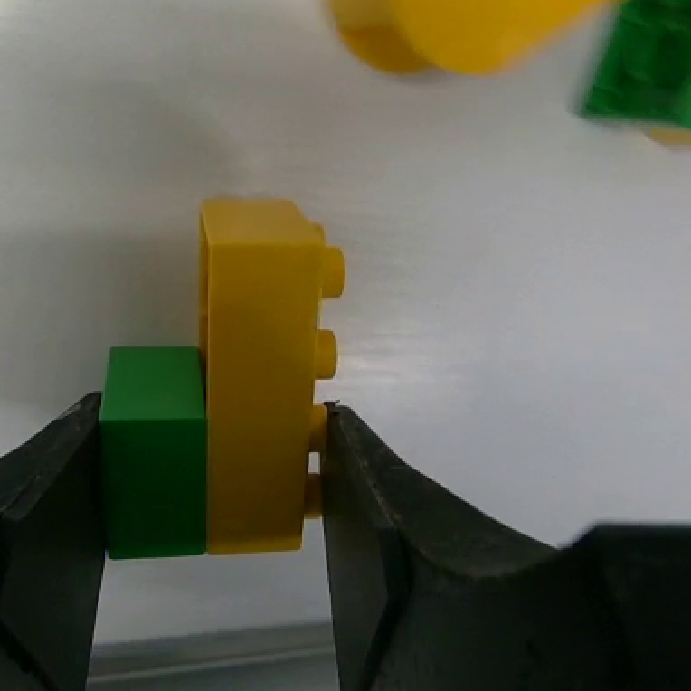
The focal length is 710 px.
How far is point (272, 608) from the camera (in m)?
0.20
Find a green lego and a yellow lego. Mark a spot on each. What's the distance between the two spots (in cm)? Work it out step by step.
Green lego: at (152, 467), depth ≈ 13.0 cm
Yellow lego: at (263, 368), depth ≈ 12.4 cm
Offset across the image ≈ 2.7 cm
Depth offset = 13.0 − 12.4 = 0.6 cm
Total distance = √(offset across the image² + depth offset²) = √(2.7² + 0.6²) = 2.8 cm
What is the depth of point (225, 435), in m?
0.13
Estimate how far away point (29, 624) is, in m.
0.09
